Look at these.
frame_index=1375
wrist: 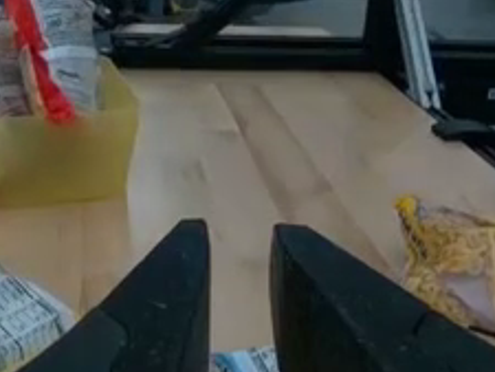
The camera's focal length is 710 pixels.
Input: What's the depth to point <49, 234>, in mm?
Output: Somewhere near 443 mm.
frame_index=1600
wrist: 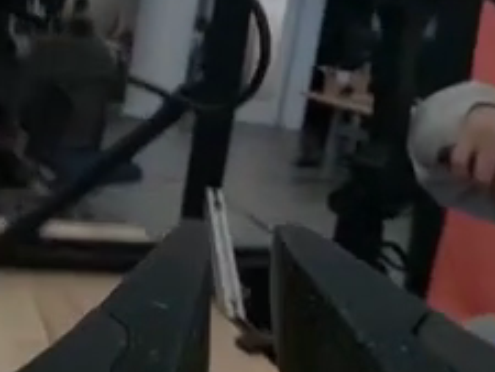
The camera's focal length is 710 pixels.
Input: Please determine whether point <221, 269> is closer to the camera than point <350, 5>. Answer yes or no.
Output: yes
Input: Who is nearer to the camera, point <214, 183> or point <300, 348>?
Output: point <300, 348>
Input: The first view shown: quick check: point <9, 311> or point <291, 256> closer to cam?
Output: That would be point <291, 256>.
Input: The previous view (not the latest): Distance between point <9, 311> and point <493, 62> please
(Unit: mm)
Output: ~688 mm
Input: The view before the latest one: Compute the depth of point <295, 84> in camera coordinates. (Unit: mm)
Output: Point <295, 84> sits about 755 mm away.
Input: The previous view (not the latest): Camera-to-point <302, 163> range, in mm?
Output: Looks like 579 mm.
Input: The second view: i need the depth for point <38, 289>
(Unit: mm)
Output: It's roughly 725 mm from the lens.
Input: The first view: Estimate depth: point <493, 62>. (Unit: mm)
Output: 850 mm from the camera.
